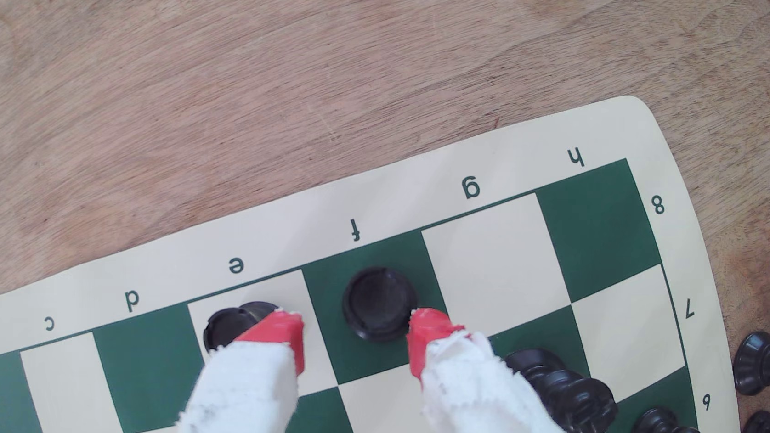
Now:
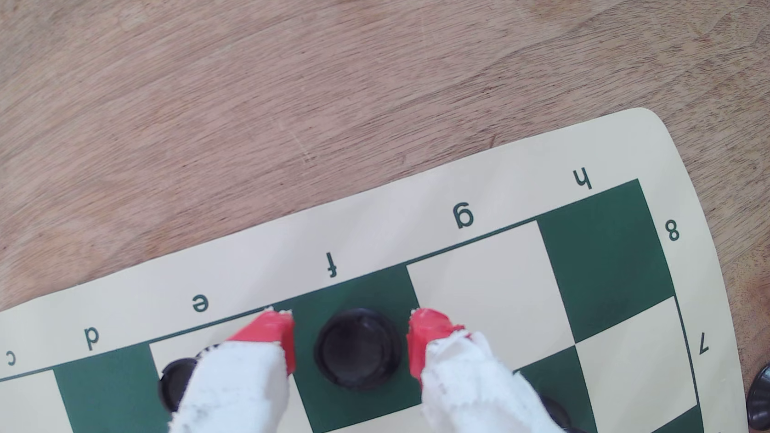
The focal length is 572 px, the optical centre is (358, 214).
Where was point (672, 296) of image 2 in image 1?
[658, 264]
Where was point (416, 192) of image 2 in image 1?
[429, 167]
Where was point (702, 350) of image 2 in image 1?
[688, 315]
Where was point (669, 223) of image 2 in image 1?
[655, 198]
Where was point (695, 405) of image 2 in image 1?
[683, 366]
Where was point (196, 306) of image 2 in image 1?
[232, 268]
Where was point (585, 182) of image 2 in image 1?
[578, 160]
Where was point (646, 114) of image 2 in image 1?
[633, 101]
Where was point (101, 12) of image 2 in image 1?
[139, 5]
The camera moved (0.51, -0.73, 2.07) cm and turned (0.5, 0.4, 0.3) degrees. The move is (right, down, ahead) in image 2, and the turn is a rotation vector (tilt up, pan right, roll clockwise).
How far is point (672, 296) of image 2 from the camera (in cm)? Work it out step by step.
Same point in image 1: (658, 264)
Lens distortion: too large to triangulate
Depth by eye: about 14.6 cm
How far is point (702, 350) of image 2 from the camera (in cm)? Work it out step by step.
Same point in image 1: (688, 315)
Lens distortion: too large to triangulate
Depth by eye: about 14.2 cm
